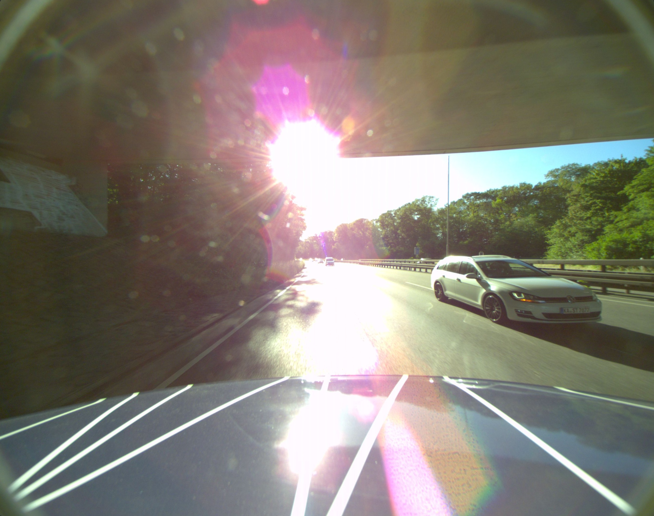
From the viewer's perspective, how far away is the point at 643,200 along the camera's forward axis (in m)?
24.3

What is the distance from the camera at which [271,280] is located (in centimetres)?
1374

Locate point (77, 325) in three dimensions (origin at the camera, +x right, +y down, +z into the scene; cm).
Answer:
(-615, 159, 564)

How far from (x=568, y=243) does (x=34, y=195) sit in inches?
2123

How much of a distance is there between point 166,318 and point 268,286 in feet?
19.0

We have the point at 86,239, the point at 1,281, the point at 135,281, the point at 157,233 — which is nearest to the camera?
the point at 1,281

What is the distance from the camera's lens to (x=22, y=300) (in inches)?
212

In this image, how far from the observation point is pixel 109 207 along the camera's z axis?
12.0 metres

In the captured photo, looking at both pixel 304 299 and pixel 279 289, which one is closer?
pixel 304 299

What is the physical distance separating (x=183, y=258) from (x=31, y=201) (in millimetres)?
5779

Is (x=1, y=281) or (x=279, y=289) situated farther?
(x=279, y=289)

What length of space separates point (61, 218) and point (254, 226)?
1787 cm

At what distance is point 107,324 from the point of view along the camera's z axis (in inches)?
237

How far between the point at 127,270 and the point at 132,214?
19.3 feet

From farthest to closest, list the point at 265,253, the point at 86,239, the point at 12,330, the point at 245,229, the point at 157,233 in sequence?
the point at 265,253 > the point at 245,229 > the point at 157,233 > the point at 86,239 > the point at 12,330

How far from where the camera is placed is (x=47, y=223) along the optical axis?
869 cm

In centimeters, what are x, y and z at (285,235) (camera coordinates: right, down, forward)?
(-768, -445, 4134)

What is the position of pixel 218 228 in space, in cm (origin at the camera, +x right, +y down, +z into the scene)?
(-710, -209, 1485)

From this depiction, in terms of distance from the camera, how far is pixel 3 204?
24.6 ft

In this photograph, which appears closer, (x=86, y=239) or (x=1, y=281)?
(x=1, y=281)

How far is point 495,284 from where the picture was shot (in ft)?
21.5

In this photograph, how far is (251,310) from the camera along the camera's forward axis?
7.71 meters

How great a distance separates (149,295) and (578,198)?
56.5 m
